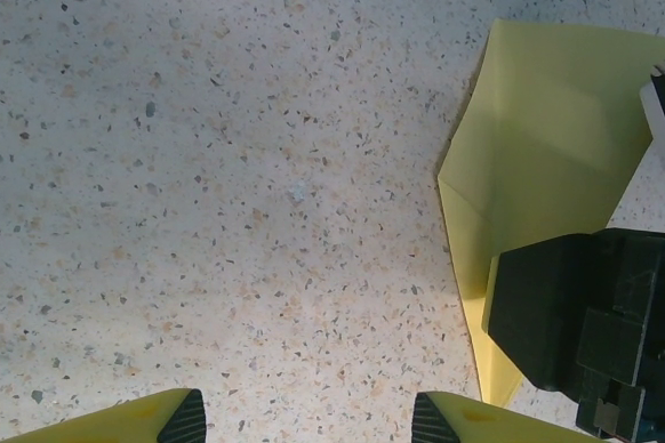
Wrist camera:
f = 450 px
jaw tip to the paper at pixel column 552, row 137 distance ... 195 millimeters
